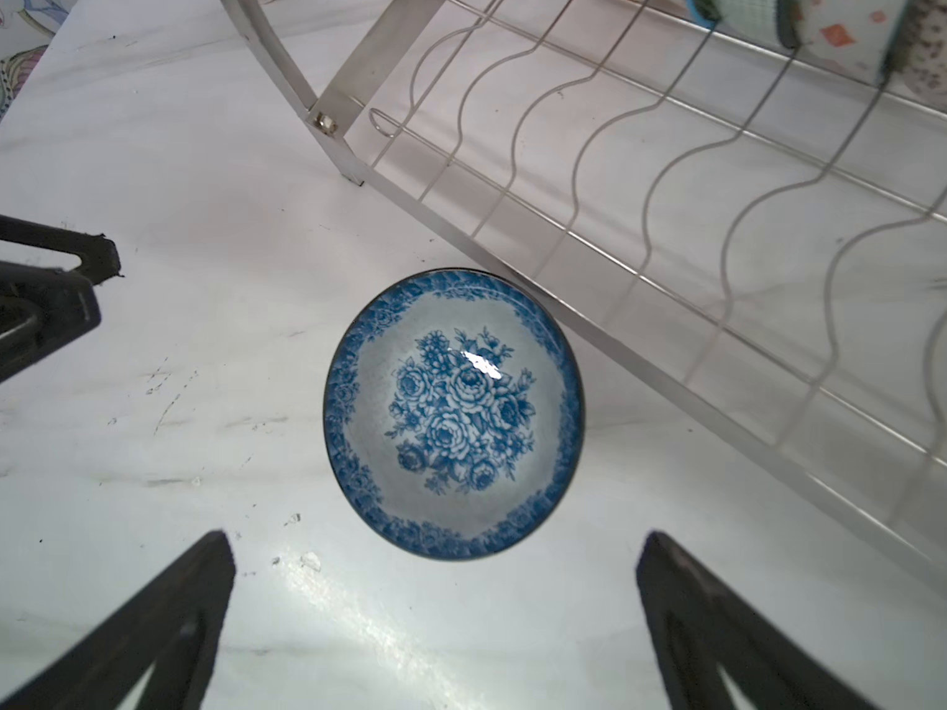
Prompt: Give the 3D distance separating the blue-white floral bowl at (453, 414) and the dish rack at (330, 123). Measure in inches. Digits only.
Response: 6.6

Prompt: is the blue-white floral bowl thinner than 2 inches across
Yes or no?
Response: no

